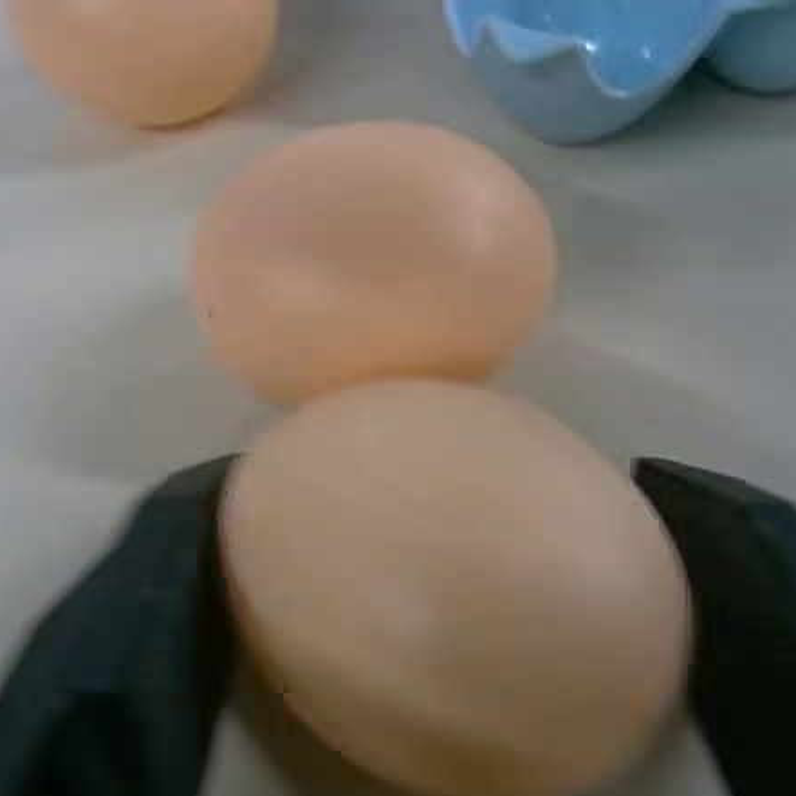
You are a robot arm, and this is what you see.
how wide would u say the smooth tan egg at (461, 594) is
(Unit: inches) Round it. Digits only.

2

